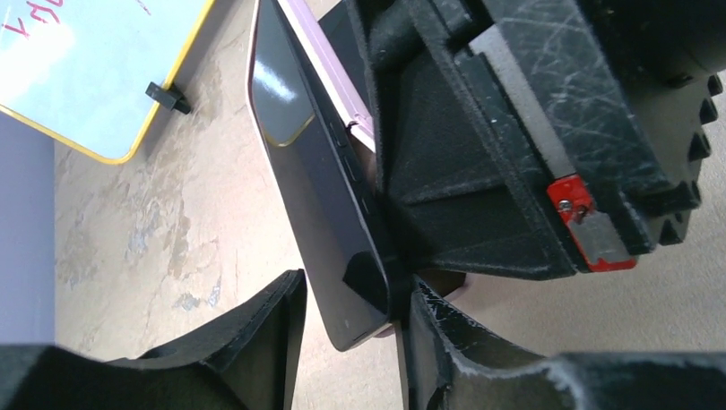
From where this photo was taken, how far away is point (x=124, y=256)? Tell me briefly.
Answer: Measured from the camera, point (x=124, y=256) is 422 mm away.
The black phone at (x=318, y=181) — depth? Tell me briefly.
Answer: From the viewpoint of this photo, the black phone at (x=318, y=181) is 144 mm away.
Point (x=545, y=118) is how far from the camera? Tell me briefly.
Answer: From the lens, point (x=545, y=118) is about 63 mm away.
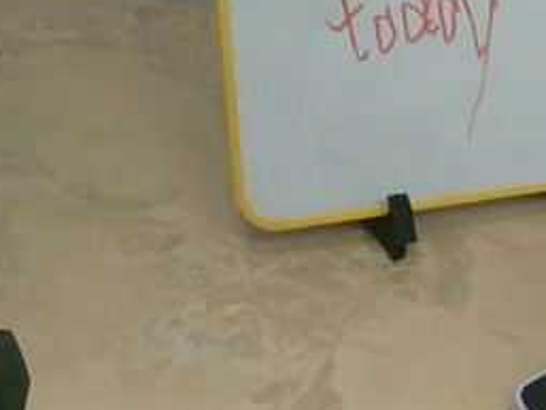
From where this photo was taken, how far away is point (x=158, y=105)? Tell me briefly.
Answer: Measured from the camera, point (x=158, y=105) is 647 mm away.
Point (x=32, y=253) — depth? Tell me briefly.
Answer: From the viewpoint of this photo, point (x=32, y=253) is 533 mm away.
Point (x=285, y=357) is how far from the camera? Tell me briefly.
Answer: From the lens, point (x=285, y=357) is about 501 mm away.
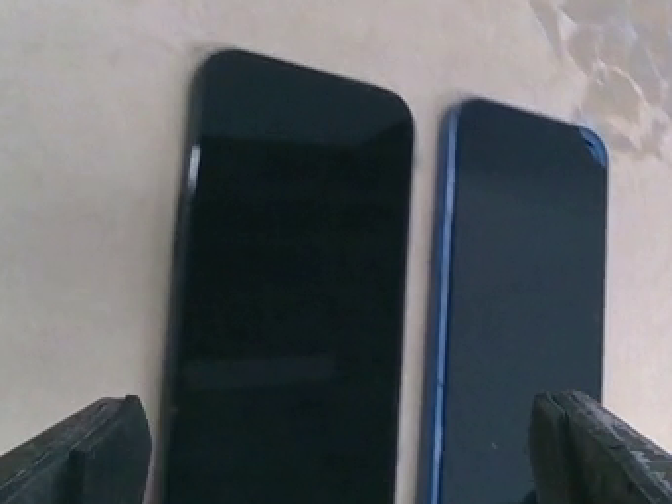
From where this photo was taken, how far away is point (x=24, y=297)? Tell me briefly.
Answer: Measured from the camera, point (x=24, y=297) is 211 mm away.
Point (x=457, y=467) — depth? Tell me briefly.
Answer: From the viewpoint of this photo, point (x=457, y=467) is 255 mm away.
The black phone at (x=285, y=323) is how far from the camera? Tell me briefly.
Answer: From the lens, the black phone at (x=285, y=323) is about 236 mm away.
